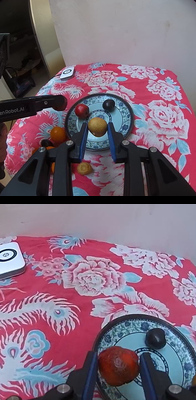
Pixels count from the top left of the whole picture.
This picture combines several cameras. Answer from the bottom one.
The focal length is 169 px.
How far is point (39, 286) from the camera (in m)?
0.236
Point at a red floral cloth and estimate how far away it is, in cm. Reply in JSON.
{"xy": [41, 318], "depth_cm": 20.4}
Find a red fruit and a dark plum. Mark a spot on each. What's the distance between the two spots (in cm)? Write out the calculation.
Red fruit: pixel (118, 366), depth ≈ 11.2 cm
Dark plum: pixel (155, 338), depth ≈ 20.8 cm
Difference in the image plane ≈ 4.8 cm
Depth difference = 20.8 - 11.2 = 9.6 cm
Total distance = √(difference in the image plane² + depth difference²) = √(4.8² + 9.6²) = 10.7 cm
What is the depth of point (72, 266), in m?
0.290
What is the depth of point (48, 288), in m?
0.239
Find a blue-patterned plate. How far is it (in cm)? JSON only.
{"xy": [182, 345], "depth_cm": 23.0}
